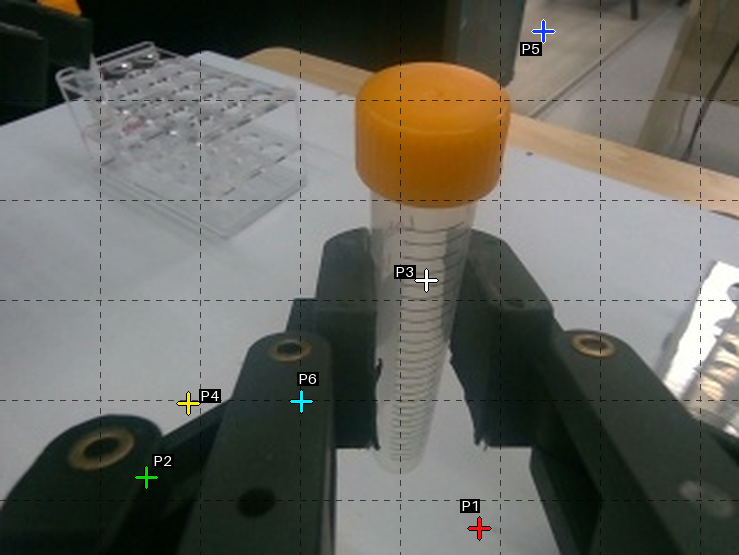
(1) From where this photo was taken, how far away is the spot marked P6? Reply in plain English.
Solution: The depth of the spot marked P6 is 6.1 centimeters.
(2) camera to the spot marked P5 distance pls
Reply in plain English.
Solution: In camera coordinates, the spot marked P5 has a depth of 270.1 centimeters.
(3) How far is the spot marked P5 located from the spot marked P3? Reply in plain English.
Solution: A string stretched from the spot marked P5 to the spot marked P3 would measure 309.5 centimeters.
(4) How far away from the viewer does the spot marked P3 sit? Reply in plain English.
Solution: In camera coordinates, the spot marked P3 has a depth of 7.5 centimeters.
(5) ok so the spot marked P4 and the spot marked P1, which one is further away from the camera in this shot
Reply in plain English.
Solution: Of the spot marked P4 and the spot marked P1, the more distant from the viewpoint is the spot marked P4.
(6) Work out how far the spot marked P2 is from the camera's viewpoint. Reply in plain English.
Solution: The spot marked P2 lies at roughly 5.3 centimeters from the camera.
